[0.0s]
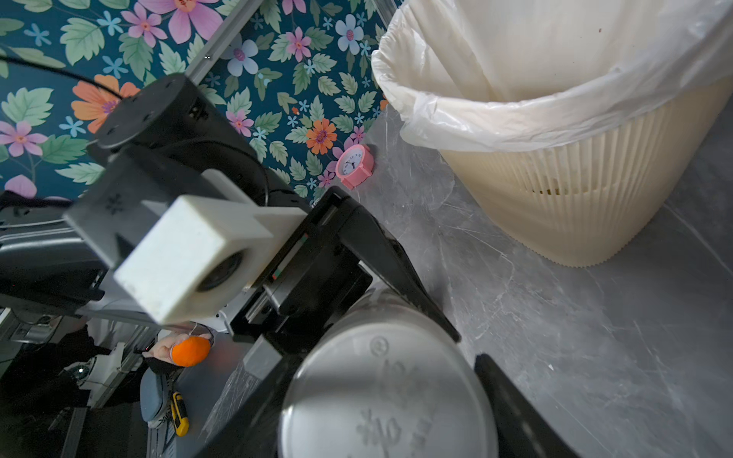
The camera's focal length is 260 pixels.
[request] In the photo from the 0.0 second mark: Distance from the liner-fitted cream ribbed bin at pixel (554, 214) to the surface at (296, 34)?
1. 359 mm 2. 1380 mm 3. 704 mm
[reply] 3
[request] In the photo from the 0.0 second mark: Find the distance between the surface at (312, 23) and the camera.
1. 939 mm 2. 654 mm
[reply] 2
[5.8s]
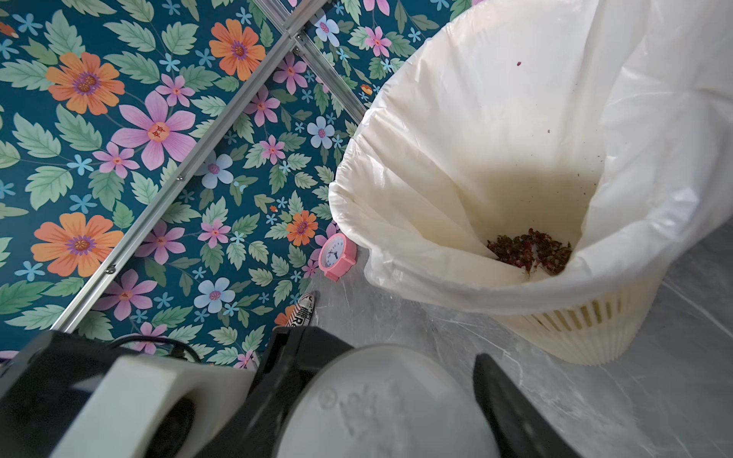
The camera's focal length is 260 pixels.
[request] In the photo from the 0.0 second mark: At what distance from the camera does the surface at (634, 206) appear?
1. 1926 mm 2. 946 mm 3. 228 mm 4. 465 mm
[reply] 3
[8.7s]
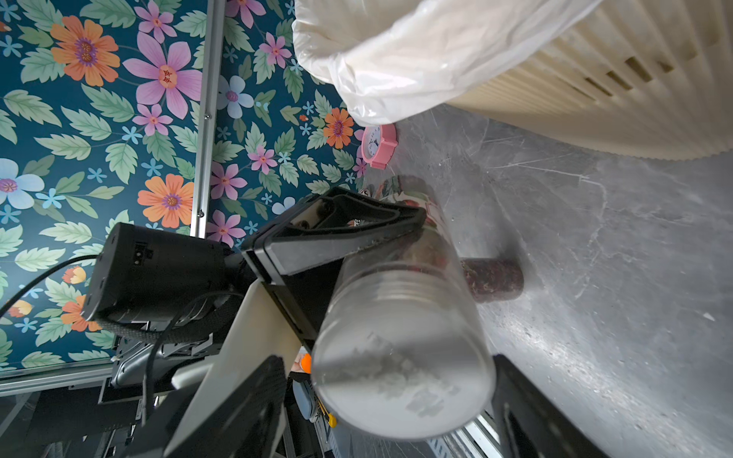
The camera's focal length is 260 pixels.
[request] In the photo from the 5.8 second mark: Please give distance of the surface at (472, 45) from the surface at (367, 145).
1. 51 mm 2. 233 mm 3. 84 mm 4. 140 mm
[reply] 4
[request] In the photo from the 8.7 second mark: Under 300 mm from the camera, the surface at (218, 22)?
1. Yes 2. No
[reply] 2
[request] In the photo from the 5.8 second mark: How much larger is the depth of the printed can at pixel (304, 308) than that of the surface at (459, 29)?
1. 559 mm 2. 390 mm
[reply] 2
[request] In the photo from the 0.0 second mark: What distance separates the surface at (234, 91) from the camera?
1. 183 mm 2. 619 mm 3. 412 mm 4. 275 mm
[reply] 2
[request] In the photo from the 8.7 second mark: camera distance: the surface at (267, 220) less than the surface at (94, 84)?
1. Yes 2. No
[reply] 2
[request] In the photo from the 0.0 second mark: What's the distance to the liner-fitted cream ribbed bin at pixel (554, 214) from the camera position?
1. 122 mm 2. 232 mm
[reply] 2
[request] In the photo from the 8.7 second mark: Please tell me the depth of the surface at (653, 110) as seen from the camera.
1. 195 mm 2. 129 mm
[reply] 2
